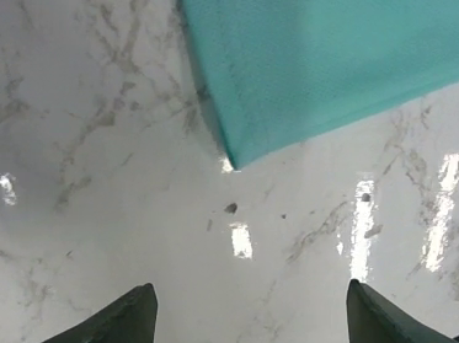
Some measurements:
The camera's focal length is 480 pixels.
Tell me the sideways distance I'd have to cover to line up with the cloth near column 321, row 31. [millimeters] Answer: 26 mm right
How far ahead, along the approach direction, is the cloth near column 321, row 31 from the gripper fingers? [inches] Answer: ~3.3 in
